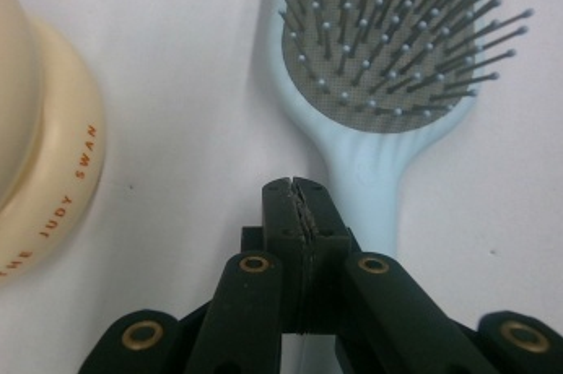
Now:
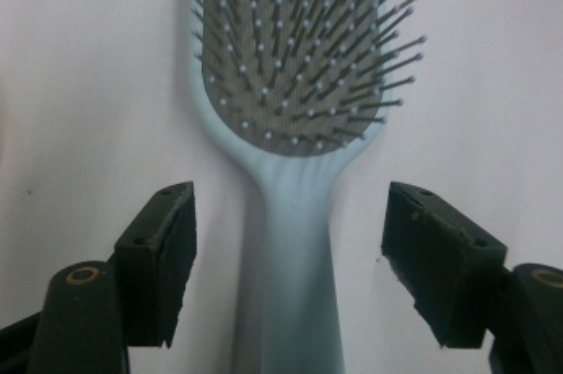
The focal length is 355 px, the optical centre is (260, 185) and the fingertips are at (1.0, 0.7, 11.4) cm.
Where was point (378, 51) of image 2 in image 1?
[476, 19]
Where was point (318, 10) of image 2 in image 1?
out of view
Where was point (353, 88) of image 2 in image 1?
[444, 56]
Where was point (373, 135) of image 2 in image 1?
[464, 112]
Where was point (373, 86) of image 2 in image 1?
[466, 55]
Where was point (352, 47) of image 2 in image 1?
[446, 12]
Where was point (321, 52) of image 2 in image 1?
[411, 15]
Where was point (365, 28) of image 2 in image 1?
out of view
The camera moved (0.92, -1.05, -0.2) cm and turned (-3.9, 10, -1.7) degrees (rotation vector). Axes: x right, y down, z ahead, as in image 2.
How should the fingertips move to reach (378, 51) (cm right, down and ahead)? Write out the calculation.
Match in image 1: (476, 19)
Lens distortion: small
Corrected for the turn = (476, 19) rotated by (3.9, -10, 1.7) degrees = (409, 10)
Parallax in y = 10 - 51 = -41 px
Pixels from centre = 10 - 185 = -175 px
Depth = (focal length · move down - pixels from centre · move ahead) / parallax = (355 · (-1.05) - (-175) · (-0.2)) / (-41) = (-372.75 - 35) / (-41) = -407.75 / (-41) = 9.9 cm
Right of the camera = (x - centre x) · depth / focal length = (378 - 260) · 9.9 / 355 = 3.3 cm
Down from the camera = (y - centre y) · depth / focal length = (51 - 185) · 9.9 / 355 = -3.7 cm
Offset = (right, down, depth) - fingertips = (3.3, -3.7, 9.9) - (1.0, 0.7, 11.4) = (2.3, -4.4, -1.5) cm
Would the fingertips close on that exact spot? no
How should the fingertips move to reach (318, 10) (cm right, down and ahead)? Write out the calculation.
Match in image 1: out of view, so can't triangulate
Depth ≈ 10.1 cm
Right of the camera = (x - centre x) · depth / focal length = (318 - 260) · 10.1 / 355 = 1.7 cm
Down from the camera = (y - centre y) · depth / focal length = (10 - 185) · 10.1 / 355 = -5.0 cm
Offset = (right, down, depth) - fingertips = (1.7, -5.0, 10.1) - (1.0, 0.7, 11.4) = (0.7, -5.7, -1.3) cm
Would the fingertips close on that exact spot? no
